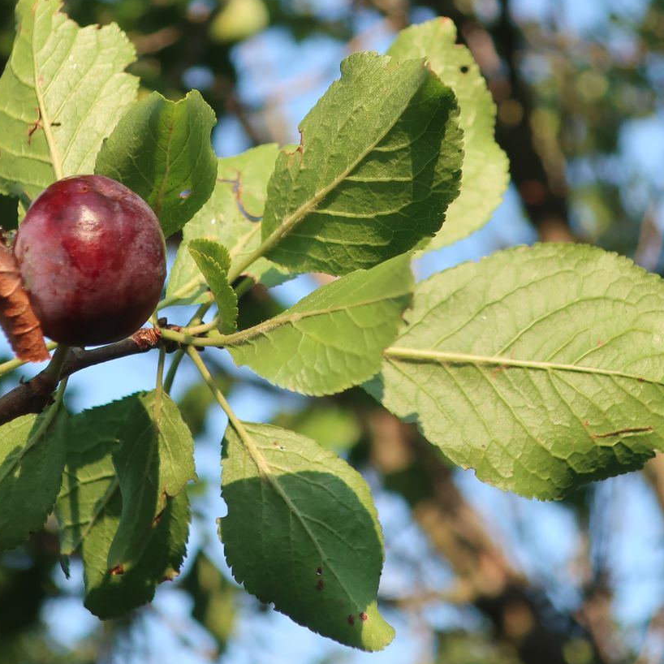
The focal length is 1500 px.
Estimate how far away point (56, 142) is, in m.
0.299
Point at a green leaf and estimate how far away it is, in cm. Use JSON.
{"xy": [549, 368], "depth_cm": 28.6}
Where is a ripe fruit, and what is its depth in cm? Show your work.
Position in the image: (92, 259)
Edges: (83, 174), (97, 341)
Size in pixels = sqrt((97 - 83)**2 + (341 - 174)**2) = 168 px
Physical size ~ 2.9 cm
Depth = focal length * physical size / size in pixels = 1500 * 2.9 / 168 = 25.9 cm
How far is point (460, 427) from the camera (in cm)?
29.0
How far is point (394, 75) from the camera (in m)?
0.264
